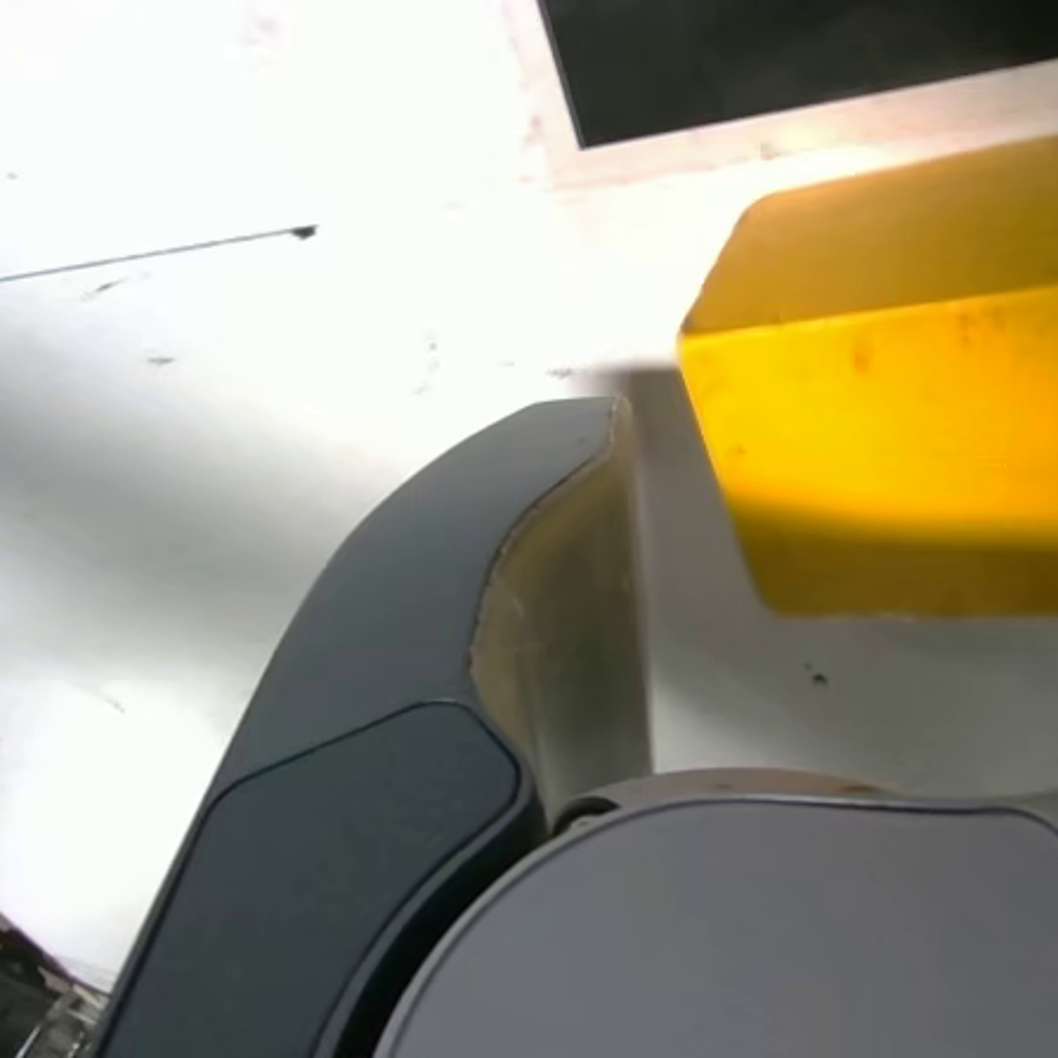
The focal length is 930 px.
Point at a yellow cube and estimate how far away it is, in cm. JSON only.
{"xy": [893, 336], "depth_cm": 8.8}
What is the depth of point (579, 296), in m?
0.143
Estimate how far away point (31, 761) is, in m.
0.345
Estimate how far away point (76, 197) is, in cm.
16.3
